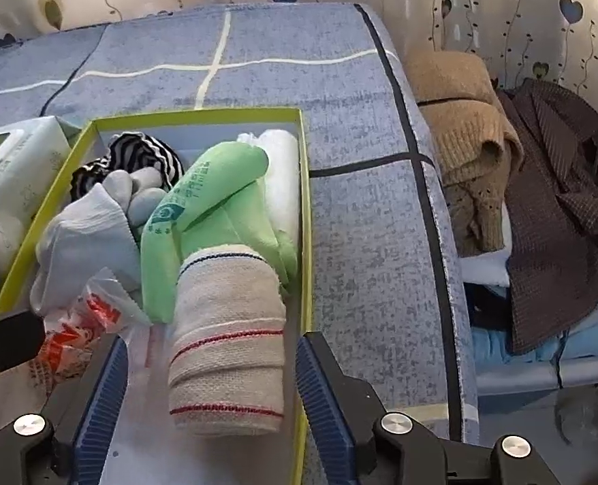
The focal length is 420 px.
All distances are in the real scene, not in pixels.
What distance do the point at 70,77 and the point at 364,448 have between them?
18.35 inches

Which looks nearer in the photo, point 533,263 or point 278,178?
point 278,178

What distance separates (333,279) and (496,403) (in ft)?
1.95

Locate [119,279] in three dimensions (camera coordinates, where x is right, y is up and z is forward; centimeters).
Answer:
(-8.4, -1.8, 18.4)

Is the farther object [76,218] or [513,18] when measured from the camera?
[513,18]

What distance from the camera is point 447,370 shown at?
18.0 cm

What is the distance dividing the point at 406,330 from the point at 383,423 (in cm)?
11.9

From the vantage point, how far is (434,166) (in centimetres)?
26.7

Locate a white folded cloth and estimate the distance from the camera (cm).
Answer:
(282, 174), 23.7 cm

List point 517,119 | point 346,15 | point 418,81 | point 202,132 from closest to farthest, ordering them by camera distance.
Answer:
1. point 202,132
2. point 346,15
3. point 418,81
4. point 517,119

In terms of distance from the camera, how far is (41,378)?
16.8 centimetres

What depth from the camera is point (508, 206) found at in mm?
531

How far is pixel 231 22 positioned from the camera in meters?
0.45

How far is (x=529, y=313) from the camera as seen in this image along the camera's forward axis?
0.52m

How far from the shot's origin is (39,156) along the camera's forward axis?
223 mm

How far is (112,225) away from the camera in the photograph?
0.622 feet

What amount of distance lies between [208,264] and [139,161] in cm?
10.3

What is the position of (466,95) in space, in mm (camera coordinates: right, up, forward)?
(206, 169, 449)
